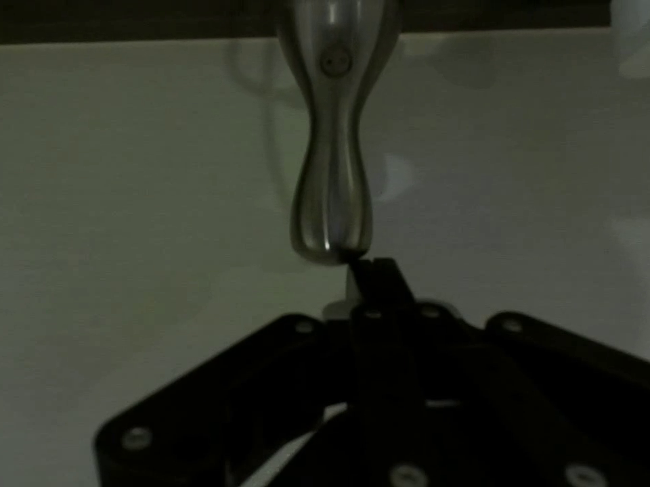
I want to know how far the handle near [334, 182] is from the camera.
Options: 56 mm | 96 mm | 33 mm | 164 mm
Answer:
164 mm
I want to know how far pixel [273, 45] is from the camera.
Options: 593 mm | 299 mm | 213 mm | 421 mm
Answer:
299 mm
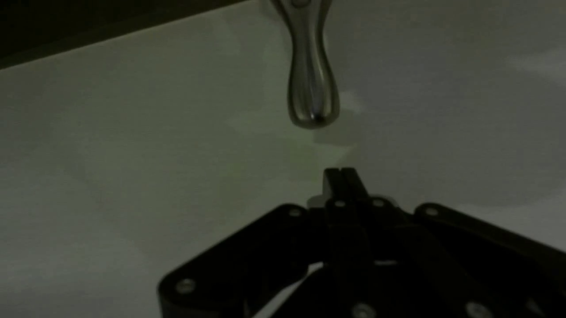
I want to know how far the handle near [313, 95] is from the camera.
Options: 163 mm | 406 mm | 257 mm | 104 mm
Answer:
163 mm
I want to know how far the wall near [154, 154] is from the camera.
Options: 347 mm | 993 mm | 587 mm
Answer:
347 mm
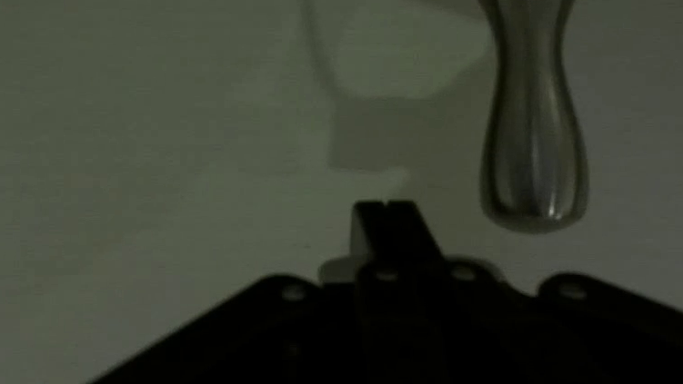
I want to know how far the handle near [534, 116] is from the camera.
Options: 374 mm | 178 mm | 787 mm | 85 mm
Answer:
178 mm
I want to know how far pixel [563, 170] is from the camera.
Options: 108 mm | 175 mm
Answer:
175 mm
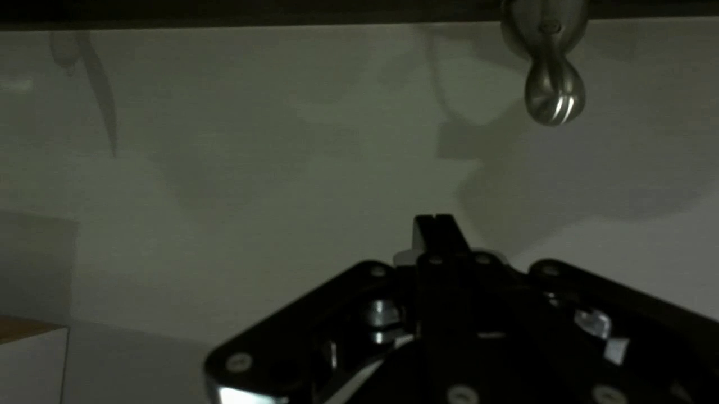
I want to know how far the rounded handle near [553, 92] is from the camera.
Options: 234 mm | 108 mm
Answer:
234 mm
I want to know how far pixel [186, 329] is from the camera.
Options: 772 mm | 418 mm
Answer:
418 mm
